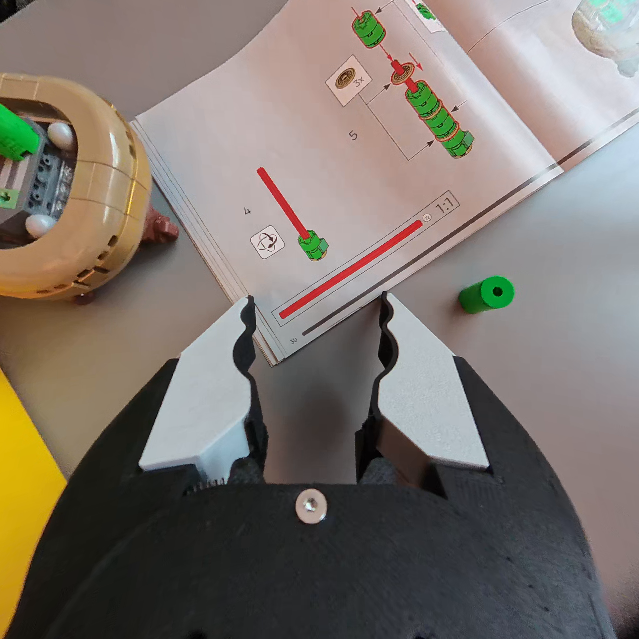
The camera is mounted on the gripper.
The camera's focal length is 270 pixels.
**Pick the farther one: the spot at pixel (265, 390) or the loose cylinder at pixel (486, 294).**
spot at pixel (265, 390)

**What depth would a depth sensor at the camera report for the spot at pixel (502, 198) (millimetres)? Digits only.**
152

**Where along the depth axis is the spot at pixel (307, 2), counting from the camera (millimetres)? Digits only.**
161

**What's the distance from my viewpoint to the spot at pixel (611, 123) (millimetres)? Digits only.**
156

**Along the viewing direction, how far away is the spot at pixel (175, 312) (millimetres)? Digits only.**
156

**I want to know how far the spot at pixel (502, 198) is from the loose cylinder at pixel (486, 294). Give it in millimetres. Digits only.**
65

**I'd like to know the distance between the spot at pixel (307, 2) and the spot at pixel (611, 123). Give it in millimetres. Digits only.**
193

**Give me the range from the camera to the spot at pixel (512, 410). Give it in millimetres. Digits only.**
144

